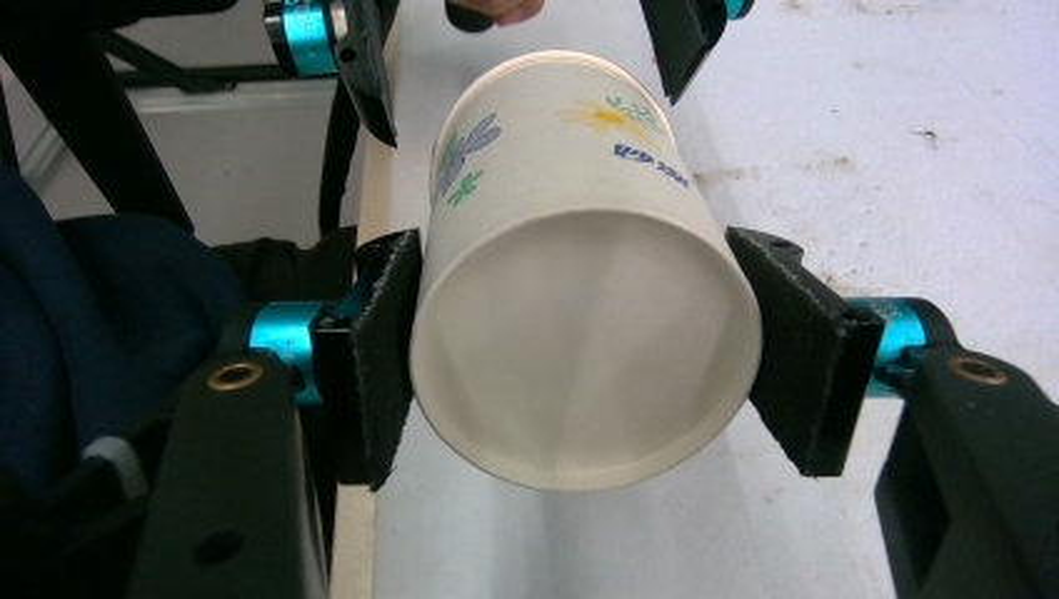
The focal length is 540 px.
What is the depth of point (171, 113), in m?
1.309
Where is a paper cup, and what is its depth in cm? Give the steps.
Position in the image: (585, 335)
Edges: (411, 352), (704, 207)
Apparent size = sqrt((704 - 411)**2 + (352 - 207)**2) = 327 px
Real size ~ 4.9 cm
Depth = focal length * real size / apparent size = 540 * 4.9 / 327 = 8.1 cm
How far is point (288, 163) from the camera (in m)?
1.198
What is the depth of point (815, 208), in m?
0.232
